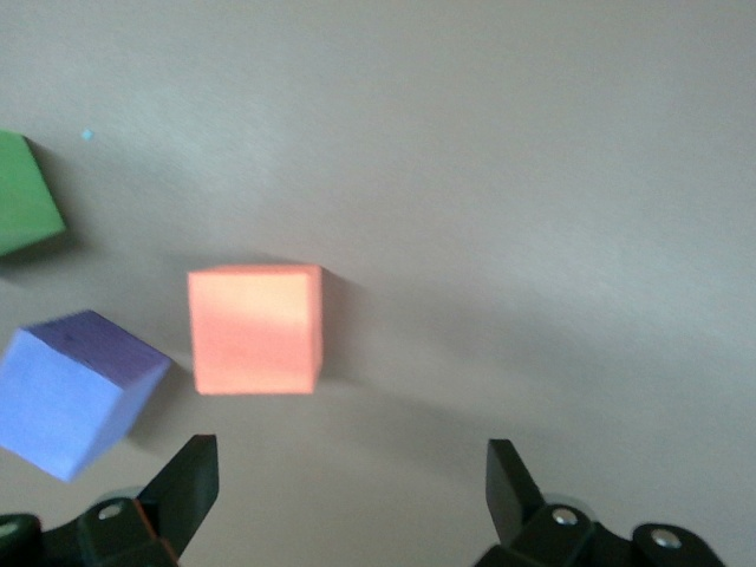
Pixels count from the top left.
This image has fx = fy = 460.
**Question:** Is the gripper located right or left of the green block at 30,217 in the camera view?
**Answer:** right

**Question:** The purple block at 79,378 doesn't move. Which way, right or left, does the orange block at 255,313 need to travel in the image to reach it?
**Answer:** left

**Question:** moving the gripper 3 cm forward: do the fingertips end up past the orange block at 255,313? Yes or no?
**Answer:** no

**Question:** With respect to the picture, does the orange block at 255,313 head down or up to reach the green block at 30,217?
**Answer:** up

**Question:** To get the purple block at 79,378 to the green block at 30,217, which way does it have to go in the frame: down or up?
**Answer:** up

